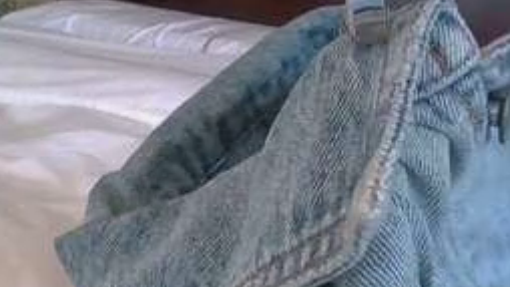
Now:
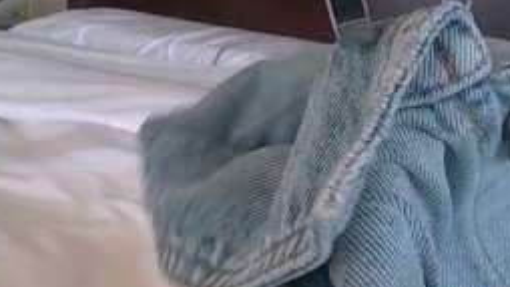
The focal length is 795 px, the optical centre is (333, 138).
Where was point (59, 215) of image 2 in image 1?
[44, 193]
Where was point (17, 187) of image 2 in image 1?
[3, 167]
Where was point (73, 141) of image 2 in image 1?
[59, 123]
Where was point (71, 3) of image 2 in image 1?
out of view
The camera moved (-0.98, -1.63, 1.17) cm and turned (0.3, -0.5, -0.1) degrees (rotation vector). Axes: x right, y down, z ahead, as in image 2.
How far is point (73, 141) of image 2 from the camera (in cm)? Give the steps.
Match in image 1: (59, 123)
Lens distortion: small
Without the rotation = (59, 123) rotated by (-0.3, 0.5, 0.1) degrees = (67, 127)
Disparity in y = 127 − 141 = -14 px
Pixels from centre = 127 − 138 = -11 px
Depth = (focal length × move down − pixels from centre × move ahead) ÷ disparity = (795 × (-1.63) − (-11) × 1.17) ÷ (-14) = (-1295.85 − (-12.87)) ÷ (-14) = -1282.98 ÷ (-14) = 91.6 cm
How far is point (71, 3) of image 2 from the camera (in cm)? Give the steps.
Match in image 1: out of view, so can't triangulate
Depth ≈ 221.9 cm
